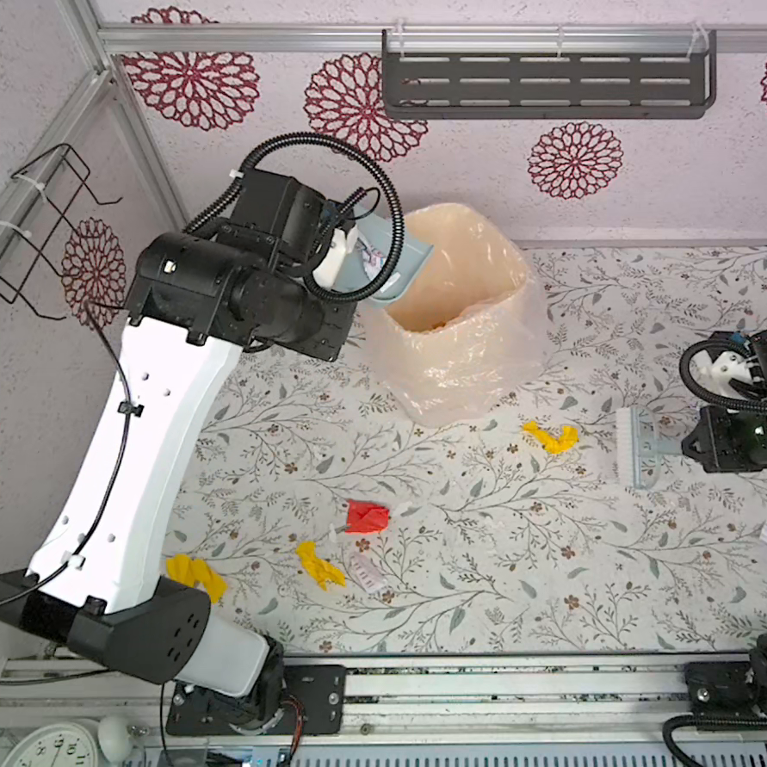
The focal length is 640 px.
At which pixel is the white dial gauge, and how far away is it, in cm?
(64, 743), 69.4 cm
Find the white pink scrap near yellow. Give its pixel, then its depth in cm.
(366, 570), 85.2 cm
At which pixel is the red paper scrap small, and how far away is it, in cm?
(360, 516), 89.1 cm
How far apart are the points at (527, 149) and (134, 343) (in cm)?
83.3
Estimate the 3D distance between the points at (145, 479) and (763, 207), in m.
1.171
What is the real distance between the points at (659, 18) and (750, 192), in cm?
41.8
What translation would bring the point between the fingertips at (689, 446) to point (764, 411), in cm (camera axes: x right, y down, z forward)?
2.8, -6.2, -13.1
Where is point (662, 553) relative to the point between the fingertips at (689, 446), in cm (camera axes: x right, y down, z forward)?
0.8, 17.4, 12.7
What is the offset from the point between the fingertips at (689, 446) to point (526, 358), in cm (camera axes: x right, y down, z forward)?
-18.1, -9.5, 9.0
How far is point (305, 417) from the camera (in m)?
1.000
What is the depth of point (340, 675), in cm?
76.9
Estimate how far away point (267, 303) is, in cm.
46.6
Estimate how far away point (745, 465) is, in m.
0.646
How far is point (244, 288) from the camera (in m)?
0.432
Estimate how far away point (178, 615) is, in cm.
44.3
